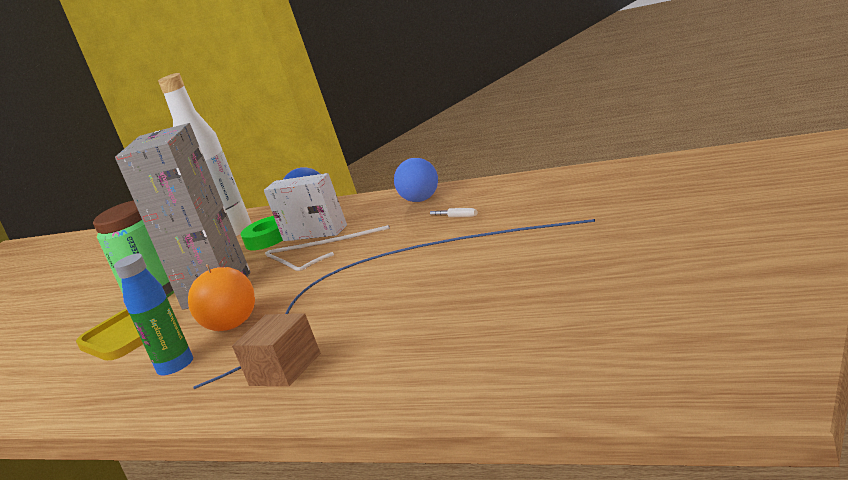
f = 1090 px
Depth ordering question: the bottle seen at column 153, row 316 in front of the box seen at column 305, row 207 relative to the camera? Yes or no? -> Yes.
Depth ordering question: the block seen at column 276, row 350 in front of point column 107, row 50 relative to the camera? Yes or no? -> Yes.
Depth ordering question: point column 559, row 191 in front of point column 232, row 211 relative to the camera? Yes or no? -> Yes.
